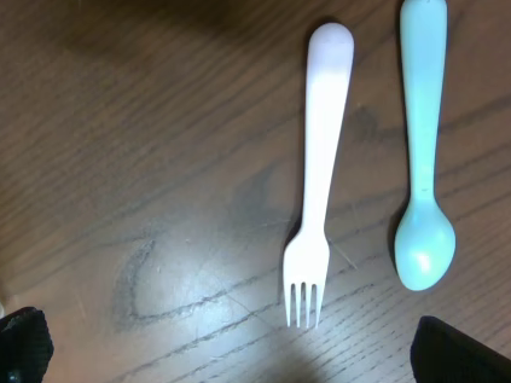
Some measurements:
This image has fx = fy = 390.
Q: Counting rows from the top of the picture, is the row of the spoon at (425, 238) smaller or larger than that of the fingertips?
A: smaller
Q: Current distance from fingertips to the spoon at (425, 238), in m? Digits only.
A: 0.158
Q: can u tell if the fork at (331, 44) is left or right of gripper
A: right
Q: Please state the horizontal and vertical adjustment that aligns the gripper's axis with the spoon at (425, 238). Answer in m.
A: 0.107 right, 0.034 down
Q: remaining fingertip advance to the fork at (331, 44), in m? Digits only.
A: 0.128
